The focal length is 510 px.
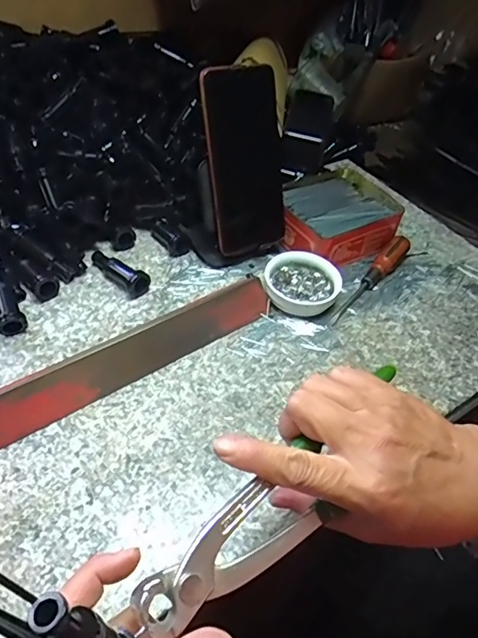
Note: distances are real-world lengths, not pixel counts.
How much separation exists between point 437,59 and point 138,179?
24.31 inches

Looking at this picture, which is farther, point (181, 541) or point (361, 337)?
point (361, 337)

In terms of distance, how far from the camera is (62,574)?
31.2 centimetres

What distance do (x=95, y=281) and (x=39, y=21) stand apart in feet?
1.150

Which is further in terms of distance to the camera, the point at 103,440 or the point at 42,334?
the point at 42,334

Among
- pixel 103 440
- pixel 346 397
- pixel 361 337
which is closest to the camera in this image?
pixel 346 397

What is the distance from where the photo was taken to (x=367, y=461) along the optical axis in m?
0.258

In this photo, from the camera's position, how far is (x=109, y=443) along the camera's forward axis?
0.375 m

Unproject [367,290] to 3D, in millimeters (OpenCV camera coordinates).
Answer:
(131, -29, 519)

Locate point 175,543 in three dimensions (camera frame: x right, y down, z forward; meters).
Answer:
(-0.041, 0.144, 0.329)

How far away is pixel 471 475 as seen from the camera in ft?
0.894

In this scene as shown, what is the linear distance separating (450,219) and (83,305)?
501 millimetres

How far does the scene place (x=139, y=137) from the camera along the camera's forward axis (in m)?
0.571

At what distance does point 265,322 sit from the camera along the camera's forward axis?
1.566 feet

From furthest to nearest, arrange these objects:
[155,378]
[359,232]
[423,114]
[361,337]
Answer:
[423,114]
[359,232]
[361,337]
[155,378]

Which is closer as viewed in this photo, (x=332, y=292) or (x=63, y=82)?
(x=332, y=292)

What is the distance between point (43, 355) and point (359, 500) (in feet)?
0.948

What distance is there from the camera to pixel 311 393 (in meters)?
0.281

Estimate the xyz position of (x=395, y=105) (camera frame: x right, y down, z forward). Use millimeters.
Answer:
(258, -351, 839)

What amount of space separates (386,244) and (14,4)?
0.507m

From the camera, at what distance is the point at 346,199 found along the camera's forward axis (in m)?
0.585

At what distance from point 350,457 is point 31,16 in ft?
2.043

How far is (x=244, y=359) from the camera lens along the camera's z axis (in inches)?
17.51
